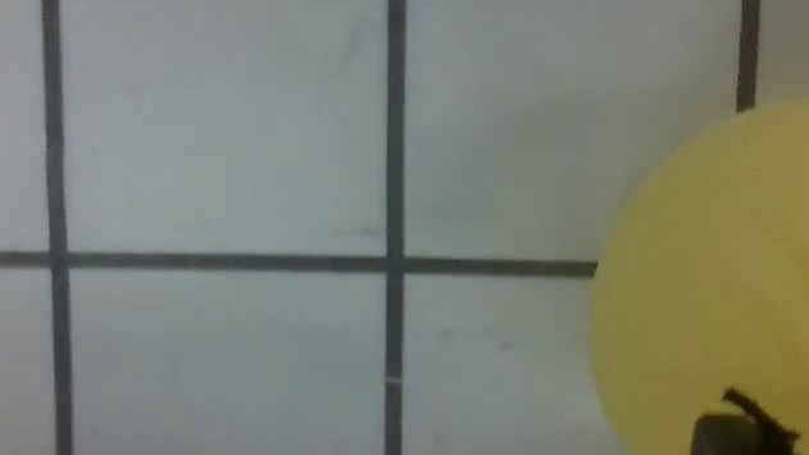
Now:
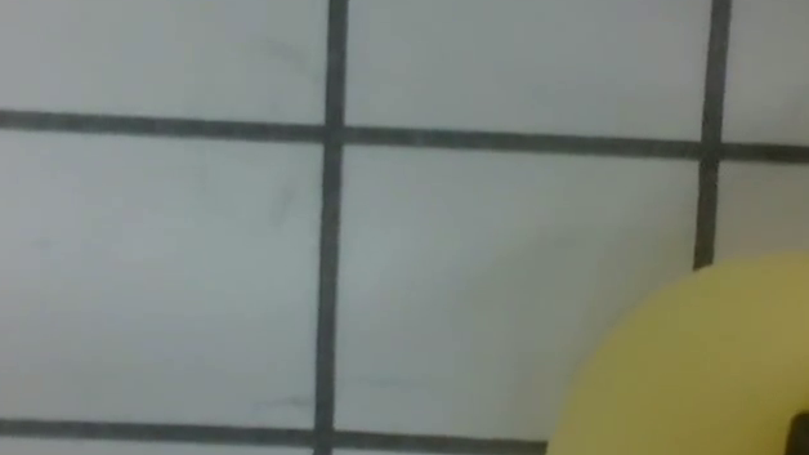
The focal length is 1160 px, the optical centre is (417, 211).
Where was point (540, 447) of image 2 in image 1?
[591, 269]
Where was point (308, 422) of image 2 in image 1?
[381, 249]
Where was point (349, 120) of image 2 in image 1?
out of view
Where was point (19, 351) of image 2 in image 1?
[116, 189]
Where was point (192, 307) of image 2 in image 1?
[271, 144]
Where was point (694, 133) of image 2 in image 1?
out of view
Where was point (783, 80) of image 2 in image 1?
out of view
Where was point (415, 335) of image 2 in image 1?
[477, 164]
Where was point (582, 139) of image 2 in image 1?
out of view
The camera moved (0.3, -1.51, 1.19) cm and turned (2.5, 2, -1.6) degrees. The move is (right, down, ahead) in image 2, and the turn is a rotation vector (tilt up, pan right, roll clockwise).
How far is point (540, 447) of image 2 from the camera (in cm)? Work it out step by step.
In image 1: (591, 269)
Lens distortion: small
Corrected for the turn = (591, 269) rotated by (-2.5, -2, 1.6) degrees = (548, 324)
Disparity in y = 324 − 447 = -123 px
Pixels from centre = 324 − 211 = 113 px
Depth = (focal length × move down − pixels from centre × move ahead) / disparity = (1160 × (-1.51) − 113 × 1.19) / (-123) = (-1751.6 − 134.47) / (-123) = -1886.07 / (-123) = 15.3 cm
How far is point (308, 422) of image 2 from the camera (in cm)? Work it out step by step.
In image 1: (381, 249)
Lens distortion: small
Corrected for the turn = (381, 249) rotated by (-2.5, -2, 1.6) degrees = (339, 298)
Disparity in y = 298 − 422 = -124 px
Pixels from centre = 298 − 211 = 87 px
Depth = (focal length × move down − pixels from centre × move ahead) / disparity = (1160 × (-1.51) − 87 × 1.19) / (-124) = (-1751.6 − 103.53) / (-124) = -1855.13 / (-124) = 15.0 cm
